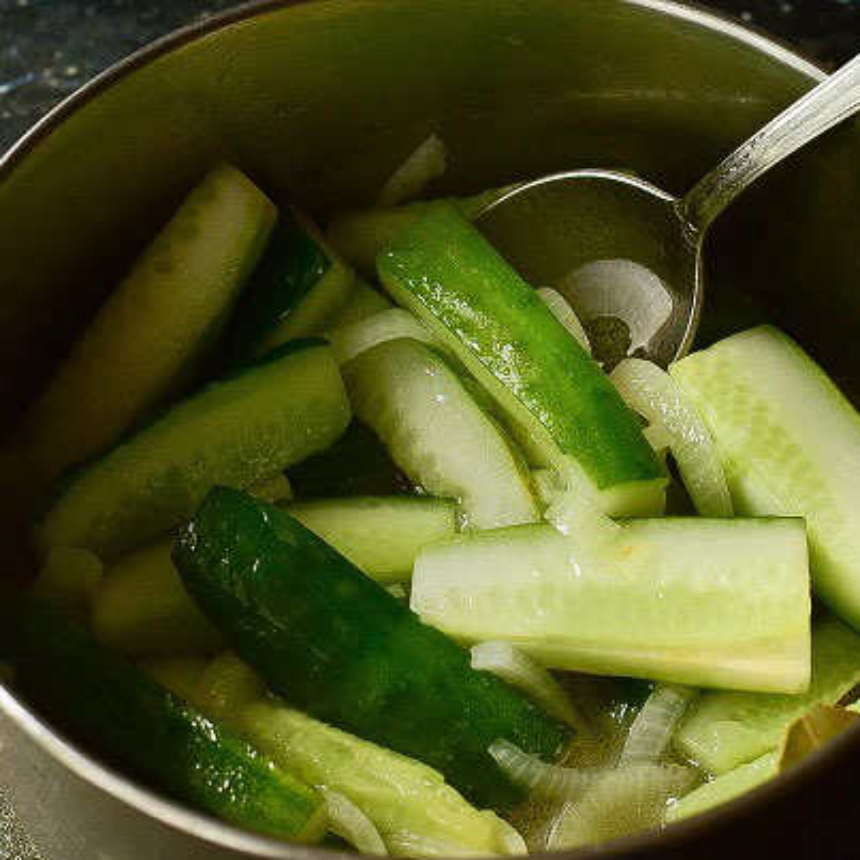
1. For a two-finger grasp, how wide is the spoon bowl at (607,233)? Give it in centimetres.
Approximately 4.3 cm.
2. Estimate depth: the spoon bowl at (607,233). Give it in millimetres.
496 mm from the camera.
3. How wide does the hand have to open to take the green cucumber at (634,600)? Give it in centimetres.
Best guess: 2.6 cm.
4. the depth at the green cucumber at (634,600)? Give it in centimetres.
Close to 43.1 cm.
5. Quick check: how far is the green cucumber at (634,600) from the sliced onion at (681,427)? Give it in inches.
~1.9 in
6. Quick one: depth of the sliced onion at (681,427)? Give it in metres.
It's 0.467 m away.
